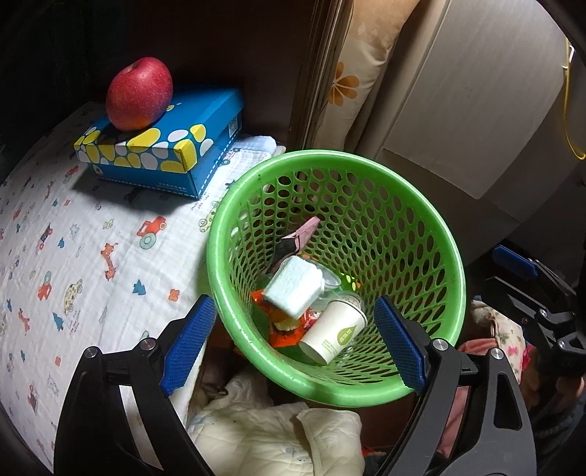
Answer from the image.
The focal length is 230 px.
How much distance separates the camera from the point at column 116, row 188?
10 inches
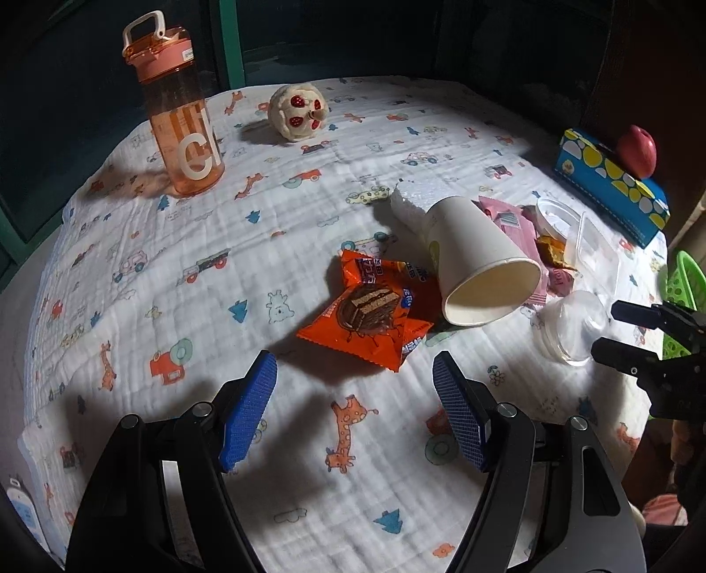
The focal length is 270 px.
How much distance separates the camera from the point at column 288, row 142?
14 inches
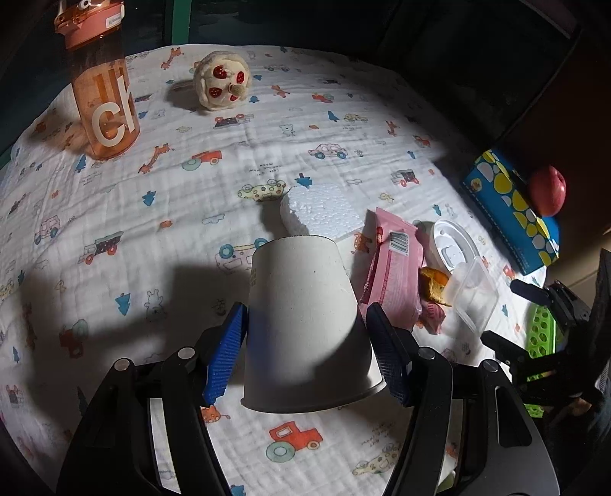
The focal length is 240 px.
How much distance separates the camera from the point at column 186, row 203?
8 inches
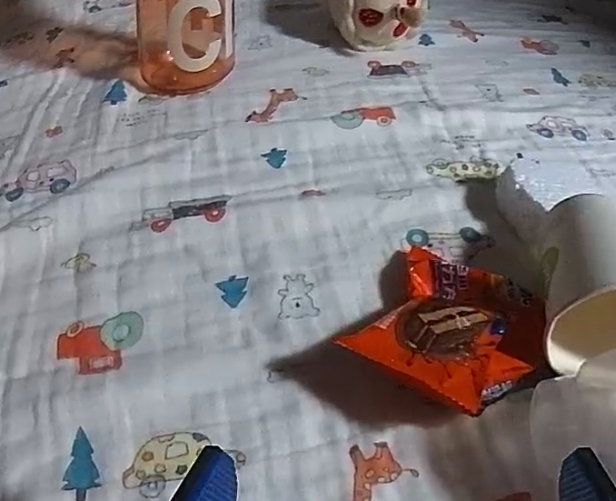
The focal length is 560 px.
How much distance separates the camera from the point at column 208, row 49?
15 inches
